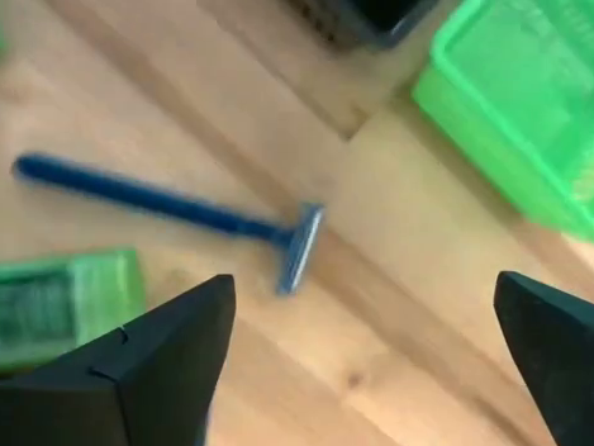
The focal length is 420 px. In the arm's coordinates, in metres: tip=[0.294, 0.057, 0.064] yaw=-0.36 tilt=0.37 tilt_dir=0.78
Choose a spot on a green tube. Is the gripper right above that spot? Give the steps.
Green tube: pixel (31, 311)
Spot straight below the gripper: (332, 265)
Offset right in the image ~ -0.107 m
Offset up in the image ~ -0.010 m
Image right, in the arm's axes = (cos(yaw), sin(yaw)) = (cos(-0.36), sin(-0.36)) = (0.936, -0.352)
Image up, in the arm's axes = (-sin(yaw), cos(yaw)) = (0.352, 0.936)
Move = offset right * image right + offset up * image up = -0.107 * (0.936, -0.352) + (-0.010) * (0.352, 0.936) = (-0.104, 0.028) m
New position = tip + move = (0.294, 0.057) + (-0.104, 0.028) = (0.190, 0.085) m
Length of the move = sqrt((-0.104)**2 + 0.028**2) = 0.108 m
Lined up (within 0.02 m)? 0.108 >= 0.02, so no
